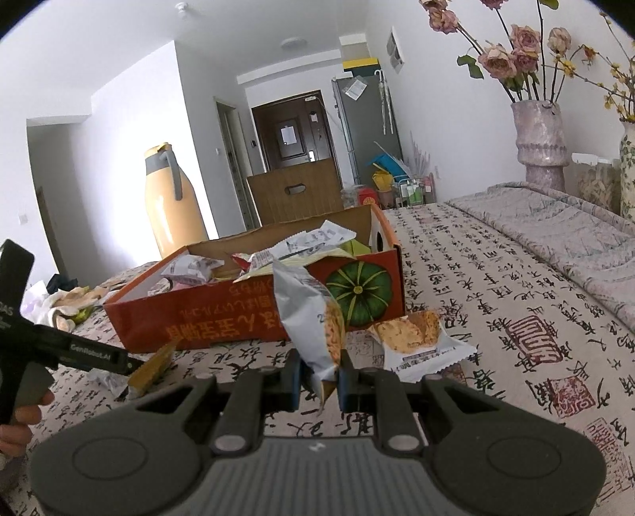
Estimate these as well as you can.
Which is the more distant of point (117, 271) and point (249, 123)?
Point (249, 123).

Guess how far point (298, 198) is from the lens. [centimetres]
About 126 cm.

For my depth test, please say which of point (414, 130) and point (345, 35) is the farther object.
Point (345, 35).

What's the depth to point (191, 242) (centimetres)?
About 68 cm.

